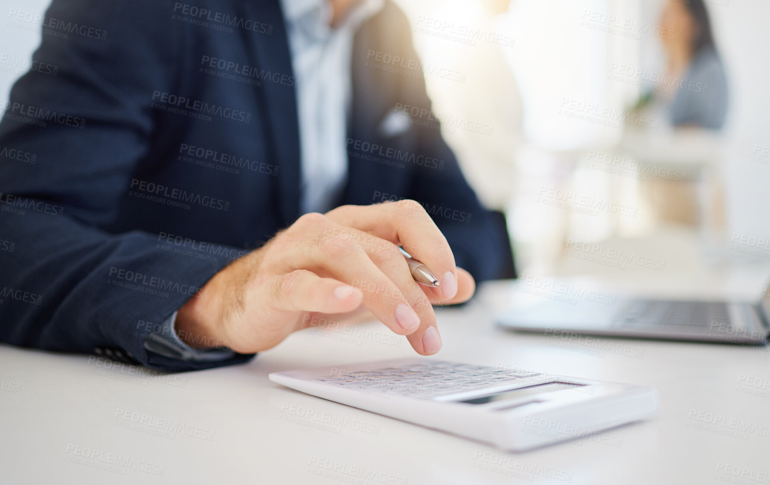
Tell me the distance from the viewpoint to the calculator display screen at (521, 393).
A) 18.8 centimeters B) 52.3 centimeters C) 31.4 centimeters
C)

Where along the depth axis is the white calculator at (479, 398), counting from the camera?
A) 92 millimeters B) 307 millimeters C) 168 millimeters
B)

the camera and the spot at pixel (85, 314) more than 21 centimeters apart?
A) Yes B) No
A)

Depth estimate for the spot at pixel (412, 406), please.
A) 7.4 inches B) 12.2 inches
B)

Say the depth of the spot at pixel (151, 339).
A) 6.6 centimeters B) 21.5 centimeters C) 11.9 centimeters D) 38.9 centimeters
D)

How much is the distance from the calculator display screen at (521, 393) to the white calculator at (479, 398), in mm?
21 millimeters.

